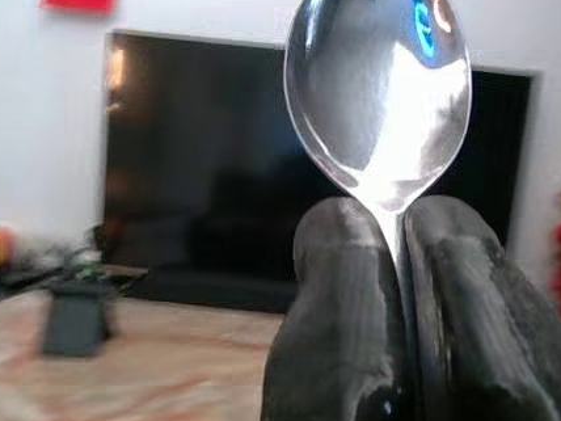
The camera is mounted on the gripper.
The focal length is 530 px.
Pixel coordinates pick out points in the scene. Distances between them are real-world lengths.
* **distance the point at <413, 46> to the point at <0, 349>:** 25.7 inches
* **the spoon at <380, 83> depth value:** 4.3 inches
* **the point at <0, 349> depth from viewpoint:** 24.7 inches
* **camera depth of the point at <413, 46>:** 4.4 inches
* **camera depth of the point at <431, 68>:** 4.4 inches
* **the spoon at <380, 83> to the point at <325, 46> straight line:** 0.5 inches
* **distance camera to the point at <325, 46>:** 4.3 inches
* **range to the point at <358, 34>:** 4.4 inches
